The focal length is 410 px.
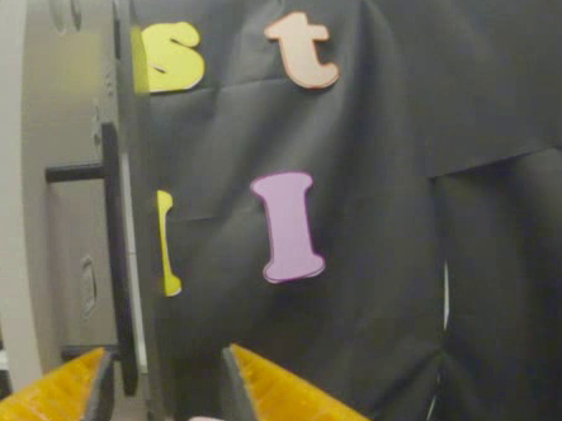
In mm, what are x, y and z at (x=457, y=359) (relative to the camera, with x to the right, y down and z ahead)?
(520, 460, 980)

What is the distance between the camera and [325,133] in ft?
3.467

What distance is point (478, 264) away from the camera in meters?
0.911

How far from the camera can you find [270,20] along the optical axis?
3.540ft

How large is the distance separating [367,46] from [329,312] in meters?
0.853

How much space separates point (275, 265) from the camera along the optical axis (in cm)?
102.8

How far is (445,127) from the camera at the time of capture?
37.55 inches

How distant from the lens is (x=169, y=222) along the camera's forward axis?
0.984 metres

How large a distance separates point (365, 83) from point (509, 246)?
0.631 metres

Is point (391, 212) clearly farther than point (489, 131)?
Yes

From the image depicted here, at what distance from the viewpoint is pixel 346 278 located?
3.512 ft

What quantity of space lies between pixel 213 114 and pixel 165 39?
0.951ft

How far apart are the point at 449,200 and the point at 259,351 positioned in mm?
659

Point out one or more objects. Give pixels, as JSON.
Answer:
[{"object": "black bar handle", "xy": [114, 263]}]

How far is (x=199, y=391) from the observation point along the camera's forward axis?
0.967 metres

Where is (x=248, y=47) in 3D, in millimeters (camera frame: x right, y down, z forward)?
(-69, -518, 1058)
